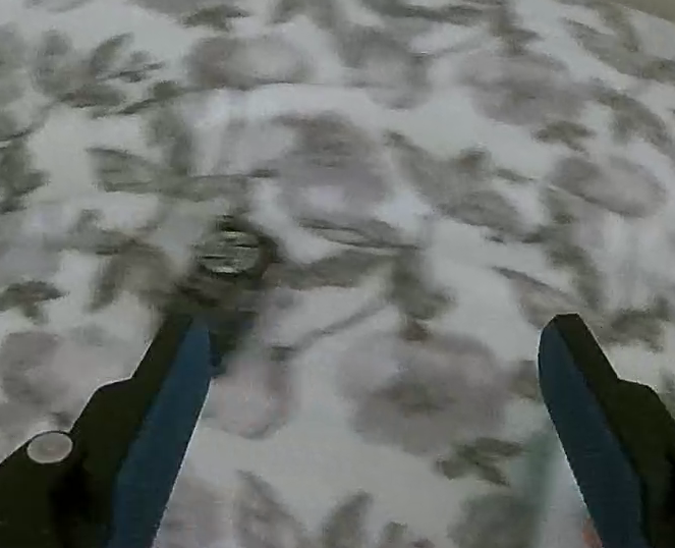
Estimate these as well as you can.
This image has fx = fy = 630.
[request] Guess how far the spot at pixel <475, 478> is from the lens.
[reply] 25.9 centimeters
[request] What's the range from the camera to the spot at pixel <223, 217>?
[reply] 28.6 centimeters
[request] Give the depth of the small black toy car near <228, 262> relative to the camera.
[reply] 25.8 centimeters
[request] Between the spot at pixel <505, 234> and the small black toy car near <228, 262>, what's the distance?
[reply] 13.5 centimeters
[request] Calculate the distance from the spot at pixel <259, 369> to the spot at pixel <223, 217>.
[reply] 7.2 centimeters
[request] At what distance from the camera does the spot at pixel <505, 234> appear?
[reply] 30.0 centimeters
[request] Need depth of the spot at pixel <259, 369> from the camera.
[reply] 26.8 centimeters
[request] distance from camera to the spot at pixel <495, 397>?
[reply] 27.3 centimeters
